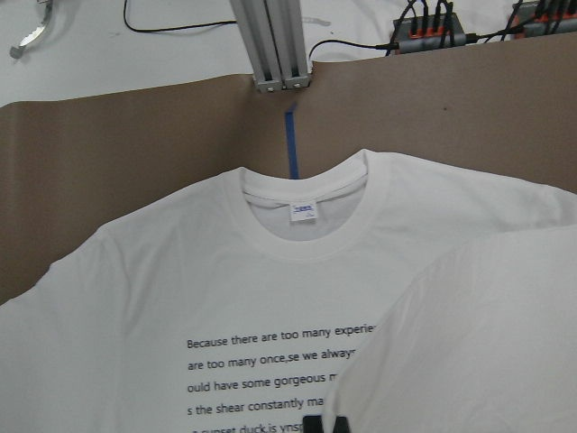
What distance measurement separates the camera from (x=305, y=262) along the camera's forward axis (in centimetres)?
46.9

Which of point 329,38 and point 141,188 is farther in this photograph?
point 329,38

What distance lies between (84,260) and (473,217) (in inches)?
17.77

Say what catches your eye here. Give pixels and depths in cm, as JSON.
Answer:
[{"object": "aluminium post", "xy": [270, 44], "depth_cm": 43.2}]

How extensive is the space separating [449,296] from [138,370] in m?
0.344

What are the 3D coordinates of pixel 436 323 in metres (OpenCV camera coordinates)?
(0.150, 0.110, 0.425)

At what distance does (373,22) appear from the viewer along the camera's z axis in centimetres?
63.8

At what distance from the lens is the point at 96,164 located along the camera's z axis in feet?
1.718

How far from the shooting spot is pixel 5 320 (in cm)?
48.9

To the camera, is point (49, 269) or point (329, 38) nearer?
point (49, 269)

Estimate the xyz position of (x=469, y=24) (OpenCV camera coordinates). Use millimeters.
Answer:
(267, -283, 618)

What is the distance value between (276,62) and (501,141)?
271 mm

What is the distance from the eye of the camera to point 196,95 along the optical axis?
53.0 centimetres

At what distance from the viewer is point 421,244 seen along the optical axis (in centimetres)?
45.9

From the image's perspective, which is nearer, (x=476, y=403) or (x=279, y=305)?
(x=476, y=403)

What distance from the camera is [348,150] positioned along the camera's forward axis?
1.619ft

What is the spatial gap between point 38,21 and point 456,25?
2.226 ft

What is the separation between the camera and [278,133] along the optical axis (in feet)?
1.665
